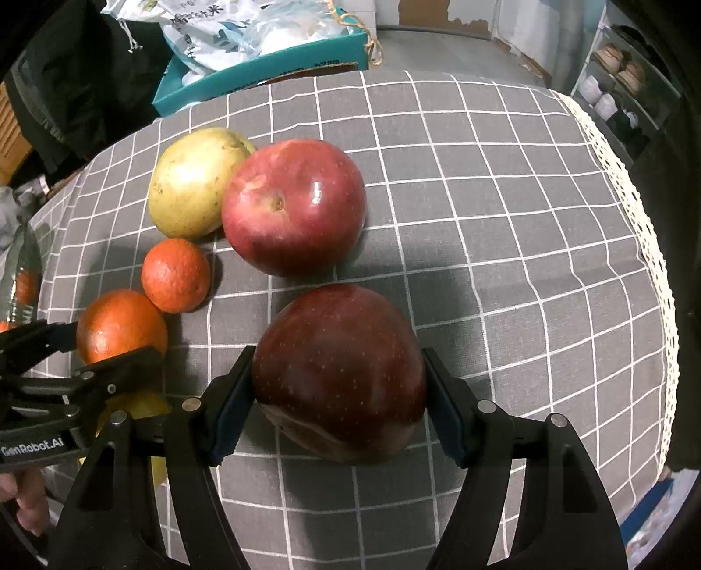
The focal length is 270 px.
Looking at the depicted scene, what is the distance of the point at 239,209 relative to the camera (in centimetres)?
11.8

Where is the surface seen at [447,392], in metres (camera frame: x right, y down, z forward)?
(0.036, 0.036, 0.079)

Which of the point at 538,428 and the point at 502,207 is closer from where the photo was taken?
the point at 538,428

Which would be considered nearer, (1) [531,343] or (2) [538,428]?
(2) [538,428]

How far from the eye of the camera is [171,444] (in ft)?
0.17

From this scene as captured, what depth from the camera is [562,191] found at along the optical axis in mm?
147

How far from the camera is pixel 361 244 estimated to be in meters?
0.16

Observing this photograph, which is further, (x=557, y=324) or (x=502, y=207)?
(x=502, y=207)

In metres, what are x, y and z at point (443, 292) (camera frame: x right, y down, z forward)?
(0.060, 0.005, 0.147)

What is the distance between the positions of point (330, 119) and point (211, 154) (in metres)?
0.11

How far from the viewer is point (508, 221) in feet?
0.50

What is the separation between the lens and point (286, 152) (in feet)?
0.35

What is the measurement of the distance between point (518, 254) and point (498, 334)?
0.181 feet

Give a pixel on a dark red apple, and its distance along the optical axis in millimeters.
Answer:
(340, 372), 73 millimeters

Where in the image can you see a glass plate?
[20,271]

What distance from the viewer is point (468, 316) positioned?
0.458 ft

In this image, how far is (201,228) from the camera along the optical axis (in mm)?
144

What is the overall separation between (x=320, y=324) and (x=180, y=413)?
53 mm

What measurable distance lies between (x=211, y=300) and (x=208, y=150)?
9.1 cm
